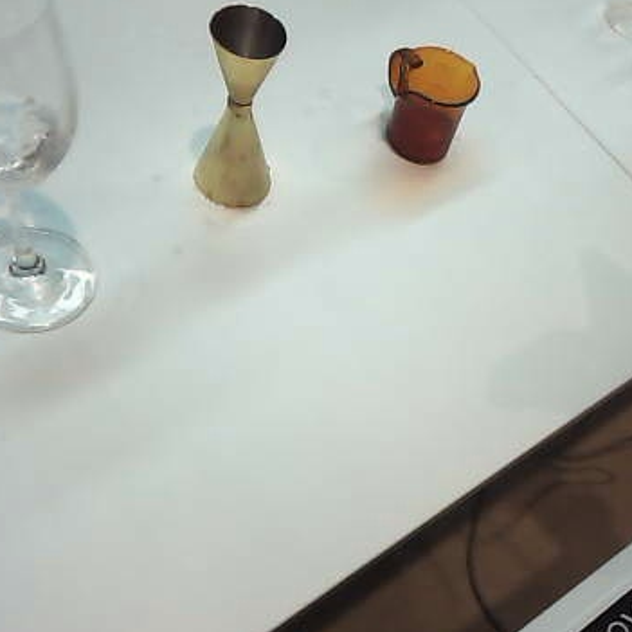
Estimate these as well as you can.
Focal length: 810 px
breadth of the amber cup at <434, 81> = 5 centimetres
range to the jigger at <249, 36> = 47 centimetres
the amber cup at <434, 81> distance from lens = 60 centimetres
